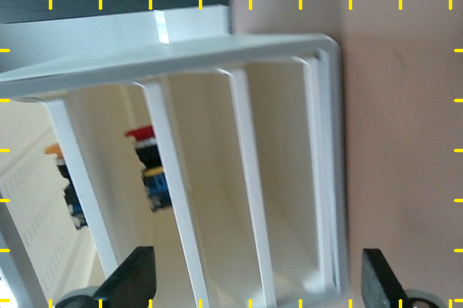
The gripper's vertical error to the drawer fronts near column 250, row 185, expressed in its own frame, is 0.2 in up.
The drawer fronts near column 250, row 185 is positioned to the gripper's left.
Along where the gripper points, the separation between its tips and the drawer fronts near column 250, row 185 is 5.8 in.
